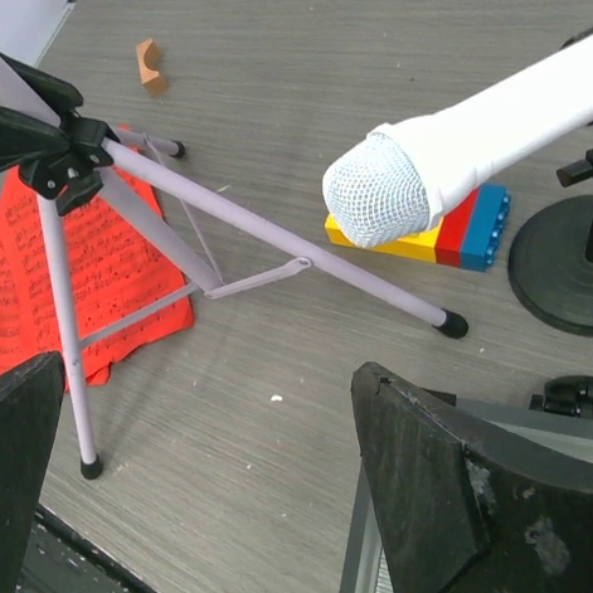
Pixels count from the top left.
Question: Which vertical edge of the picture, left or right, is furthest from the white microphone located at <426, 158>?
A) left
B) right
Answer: A)

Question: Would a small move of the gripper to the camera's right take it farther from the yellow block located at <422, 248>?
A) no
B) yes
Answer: A)

